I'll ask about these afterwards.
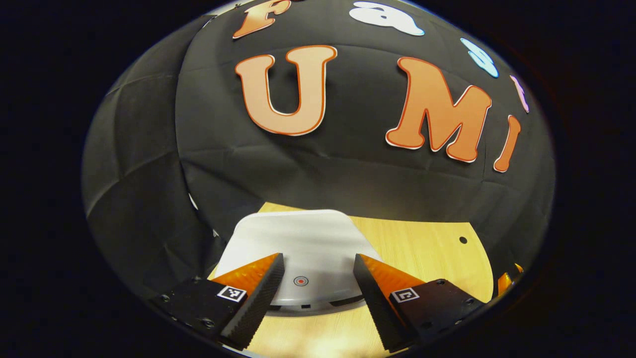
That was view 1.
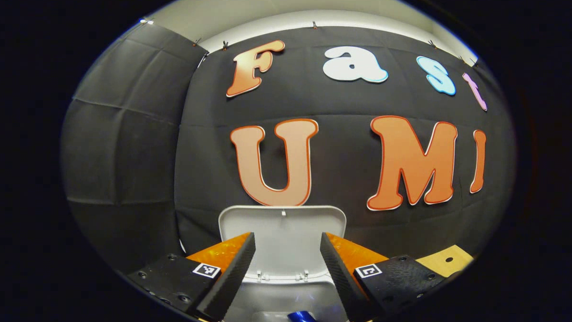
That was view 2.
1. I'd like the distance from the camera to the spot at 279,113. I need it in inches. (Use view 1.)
17.2 in
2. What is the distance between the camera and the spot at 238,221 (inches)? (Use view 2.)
8.4 in
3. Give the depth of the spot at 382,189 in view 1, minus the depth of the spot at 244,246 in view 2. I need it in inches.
17.3 in
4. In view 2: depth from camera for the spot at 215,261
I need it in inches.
3.0 in
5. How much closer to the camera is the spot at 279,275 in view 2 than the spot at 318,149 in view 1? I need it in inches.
10.1 in
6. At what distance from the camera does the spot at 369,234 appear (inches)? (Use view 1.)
23.9 in
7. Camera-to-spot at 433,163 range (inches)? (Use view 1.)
17.1 in
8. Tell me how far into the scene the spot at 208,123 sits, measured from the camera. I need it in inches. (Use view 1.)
18.6 in
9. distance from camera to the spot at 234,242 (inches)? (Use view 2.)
4.5 in
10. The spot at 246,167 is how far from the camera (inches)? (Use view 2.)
21.5 in
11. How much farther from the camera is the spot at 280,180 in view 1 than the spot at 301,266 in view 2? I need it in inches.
14.7 in
